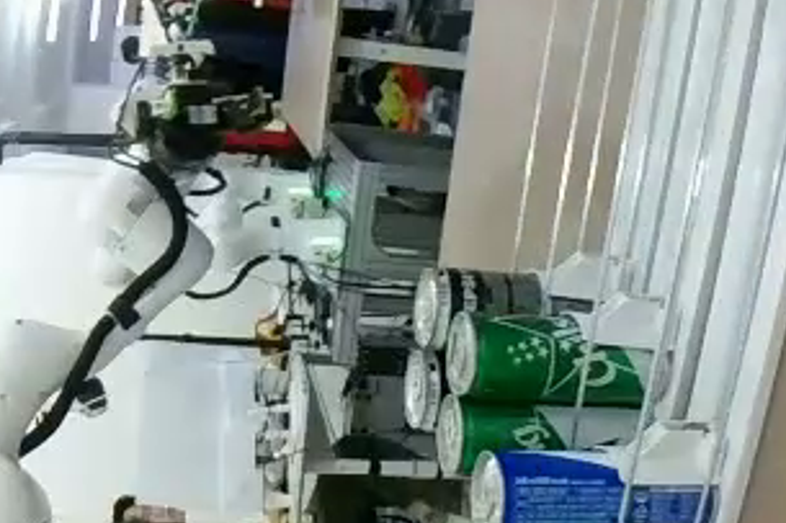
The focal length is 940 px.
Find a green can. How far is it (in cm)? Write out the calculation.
Location: (501, 356)
Opposite edges: (446, 354), (652, 363)
Apparent size = √((652 − 446)² + (363 − 354)²) = 206 px
Actual size ≈ 13.0 cm
Distance = focal length × actual size ÷ apparent size = 940 × 13.0 ÷ 206 = 59.3 cm
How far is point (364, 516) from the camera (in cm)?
332.5
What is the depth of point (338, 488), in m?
3.23
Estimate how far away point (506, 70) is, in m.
0.94
